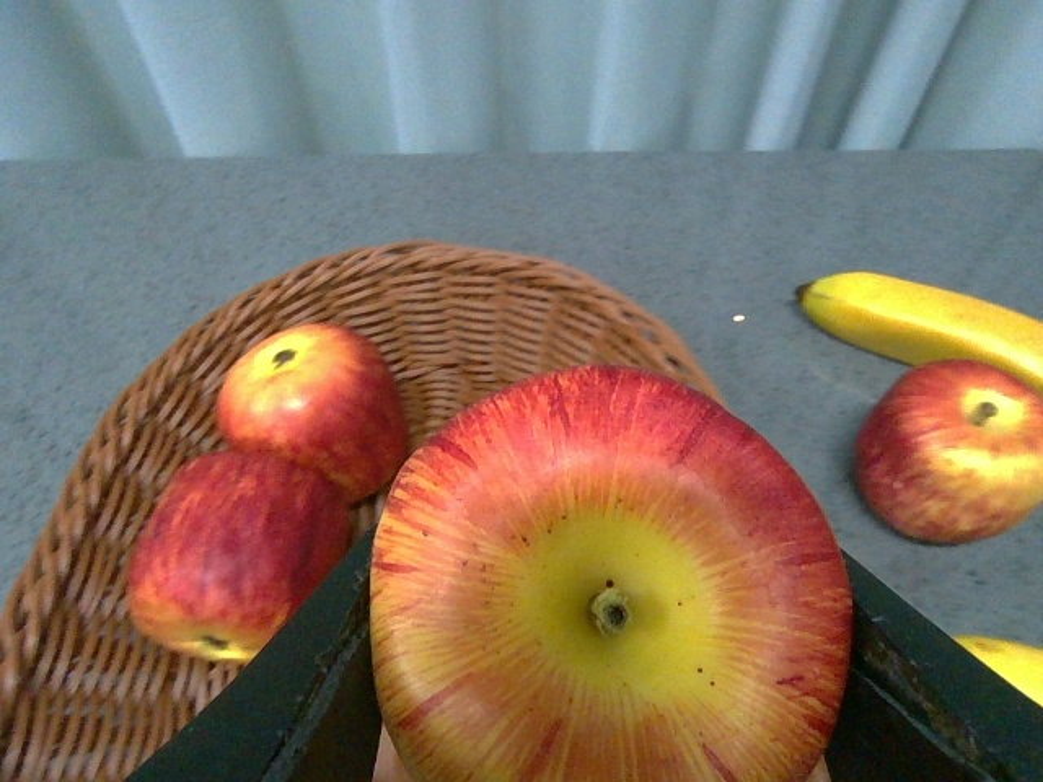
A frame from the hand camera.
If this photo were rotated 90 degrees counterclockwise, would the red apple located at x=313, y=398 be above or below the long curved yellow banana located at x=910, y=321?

below

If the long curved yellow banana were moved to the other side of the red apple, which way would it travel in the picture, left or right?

left

